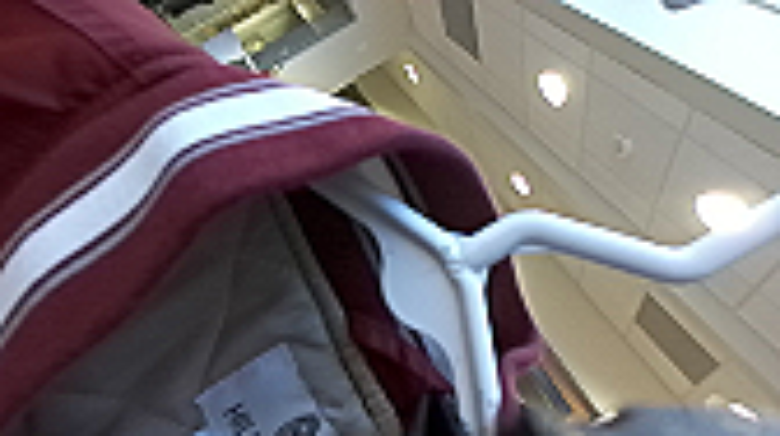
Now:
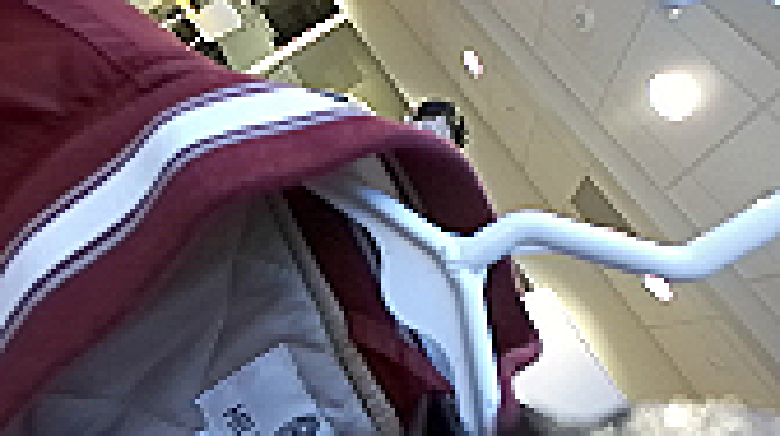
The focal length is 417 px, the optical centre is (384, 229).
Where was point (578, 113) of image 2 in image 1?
[628, 230]
